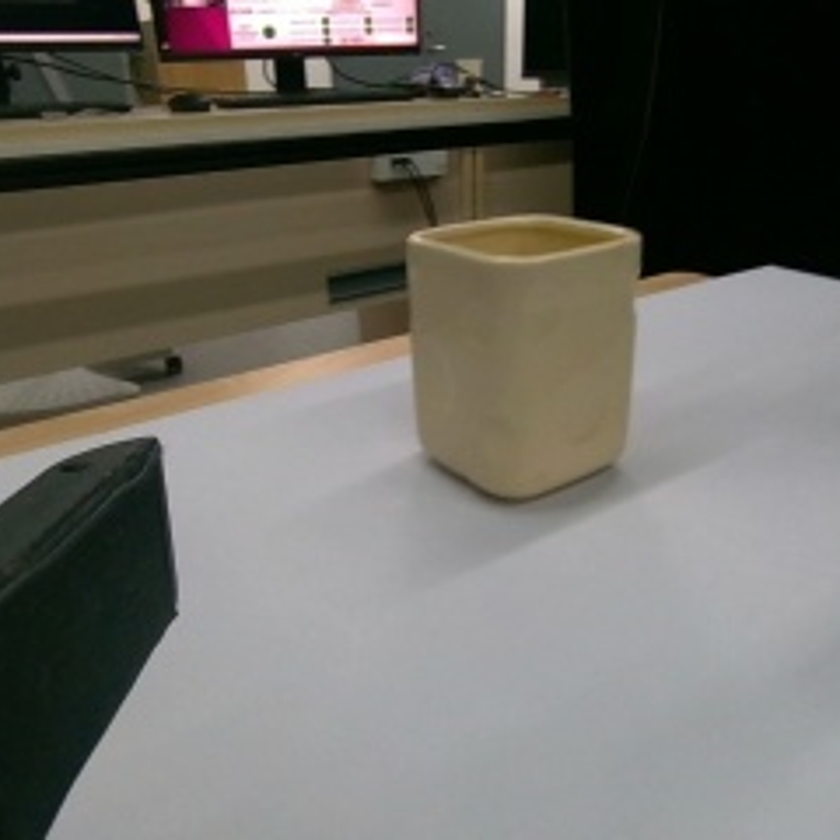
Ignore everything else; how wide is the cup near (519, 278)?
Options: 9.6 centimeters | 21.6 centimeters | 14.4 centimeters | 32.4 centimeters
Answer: 9.6 centimeters
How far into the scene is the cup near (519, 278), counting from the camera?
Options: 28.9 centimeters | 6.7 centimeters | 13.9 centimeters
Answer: 28.9 centimeters
